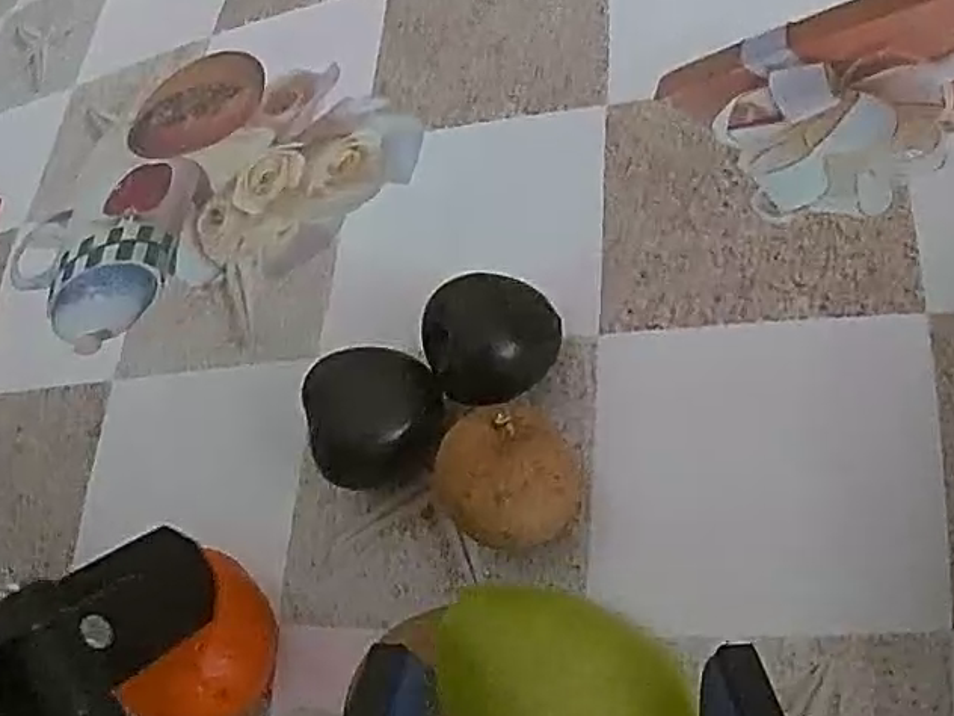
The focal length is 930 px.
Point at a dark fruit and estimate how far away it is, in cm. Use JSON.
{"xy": [494, 333], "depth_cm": 17.3}
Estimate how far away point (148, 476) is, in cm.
21.1
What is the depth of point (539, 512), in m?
0.160
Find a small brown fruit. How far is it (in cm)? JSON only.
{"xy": [501, 476], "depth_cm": 15.9}
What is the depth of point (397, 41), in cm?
23.9
